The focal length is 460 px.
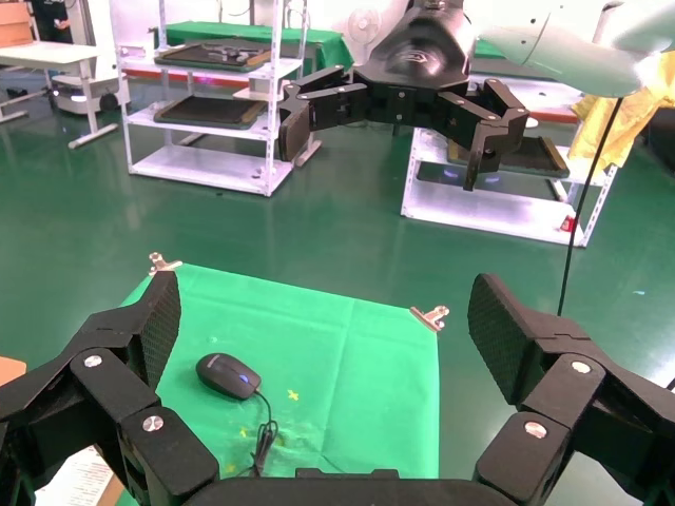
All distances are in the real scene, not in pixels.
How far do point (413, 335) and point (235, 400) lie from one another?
0.356 m

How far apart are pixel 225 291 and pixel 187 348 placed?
0.169m

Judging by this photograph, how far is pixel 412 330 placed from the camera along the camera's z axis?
88.6cm

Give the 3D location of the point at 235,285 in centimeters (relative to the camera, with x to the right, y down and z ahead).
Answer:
(-21.2, 6.7, 93.8)

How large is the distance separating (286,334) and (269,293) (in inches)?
4.93

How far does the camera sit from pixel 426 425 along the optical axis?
708 millimetres

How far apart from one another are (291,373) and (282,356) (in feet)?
0.137

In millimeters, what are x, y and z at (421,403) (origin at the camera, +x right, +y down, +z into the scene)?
(132, 240, 740)

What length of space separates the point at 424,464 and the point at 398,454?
3.8 centimetres

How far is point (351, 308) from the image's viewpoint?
921 millimetres

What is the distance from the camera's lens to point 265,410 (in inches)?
27.14

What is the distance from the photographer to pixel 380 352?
2.706ft

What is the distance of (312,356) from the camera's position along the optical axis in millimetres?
798

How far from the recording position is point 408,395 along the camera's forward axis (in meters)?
0.751

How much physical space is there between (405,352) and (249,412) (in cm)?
30.2

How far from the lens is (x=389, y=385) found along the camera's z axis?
2.511 ft

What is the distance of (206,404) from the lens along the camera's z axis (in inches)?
26.96

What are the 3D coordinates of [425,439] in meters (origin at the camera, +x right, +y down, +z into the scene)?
(0.129, 0.276, 0.686)
